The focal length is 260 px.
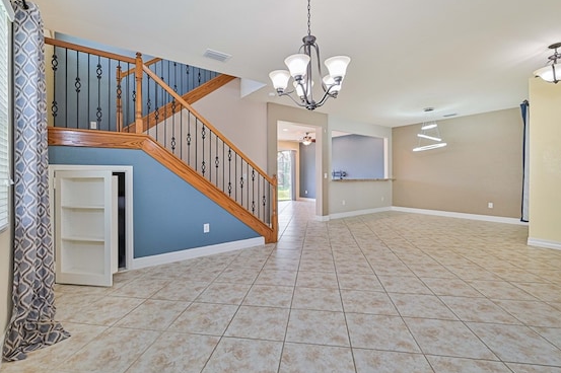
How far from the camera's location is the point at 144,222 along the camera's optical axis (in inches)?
126

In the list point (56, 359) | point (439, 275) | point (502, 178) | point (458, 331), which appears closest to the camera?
point (56, 359)

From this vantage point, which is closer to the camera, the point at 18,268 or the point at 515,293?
the point at 18,268

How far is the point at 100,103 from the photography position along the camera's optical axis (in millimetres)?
4277

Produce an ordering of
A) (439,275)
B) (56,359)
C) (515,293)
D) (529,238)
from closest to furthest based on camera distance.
(56,359)
(515,293)
(439,275)
(529,238)

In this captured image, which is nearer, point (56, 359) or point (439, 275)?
point (56, 359)

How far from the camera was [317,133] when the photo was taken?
658 centimetres

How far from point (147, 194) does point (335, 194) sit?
16.0 feet

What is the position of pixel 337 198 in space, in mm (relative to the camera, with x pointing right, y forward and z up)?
(1526, 6987, -306)

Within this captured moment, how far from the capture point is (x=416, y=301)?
7.88 feet

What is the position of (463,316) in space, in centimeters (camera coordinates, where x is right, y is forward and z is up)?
(148, 215, -105)

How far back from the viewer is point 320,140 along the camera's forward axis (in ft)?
21.4

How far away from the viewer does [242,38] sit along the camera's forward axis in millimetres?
2821

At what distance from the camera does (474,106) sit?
5.87 metres

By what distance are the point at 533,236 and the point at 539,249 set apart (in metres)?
0.31

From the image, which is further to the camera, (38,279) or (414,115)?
(414,115)

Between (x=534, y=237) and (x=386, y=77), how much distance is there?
3.51 metres

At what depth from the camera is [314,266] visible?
10.9 feet

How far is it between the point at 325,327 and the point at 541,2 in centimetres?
336

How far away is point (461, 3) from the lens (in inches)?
89.7

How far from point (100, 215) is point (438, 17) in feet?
13.3

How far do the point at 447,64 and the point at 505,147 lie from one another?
3.99 metres

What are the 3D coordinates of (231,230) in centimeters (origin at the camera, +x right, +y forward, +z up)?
(-76, 397, -68)
